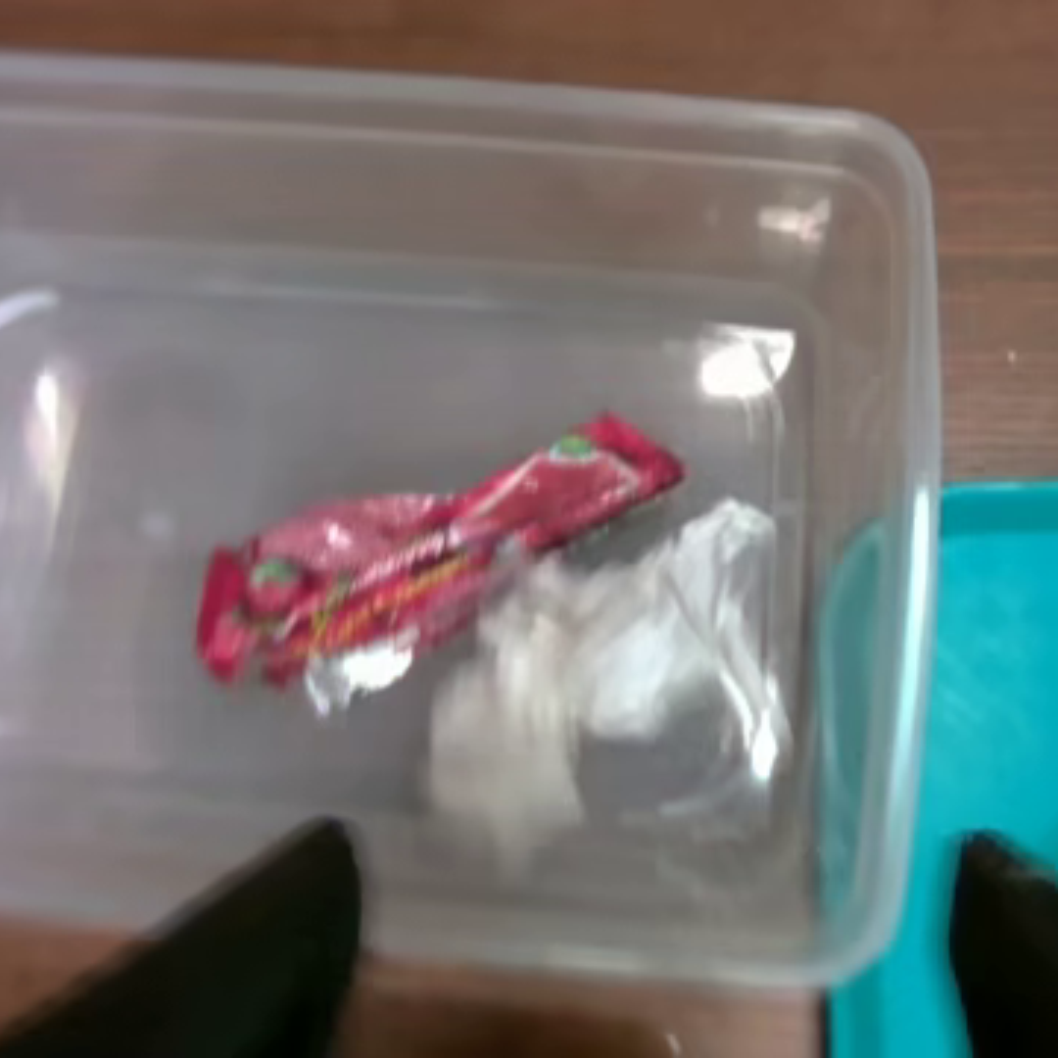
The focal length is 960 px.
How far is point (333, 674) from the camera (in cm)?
29.0
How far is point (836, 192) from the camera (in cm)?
23.2
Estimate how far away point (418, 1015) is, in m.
0.280
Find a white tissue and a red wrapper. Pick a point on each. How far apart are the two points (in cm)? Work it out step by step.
White tissue: at (606, 642), depth ≈ 26.1 cm
Red wrapper: at (371, 571), depth ≈ 26.6 cm
Gap in the image plane ≈ 6.8 cm
Depth gap = 26.6 − 26.1 = 0.5 cm
Distance = √(gap in the image plane² + depth gap²) = √(6.8² + 0.5²) = 6.8 cm
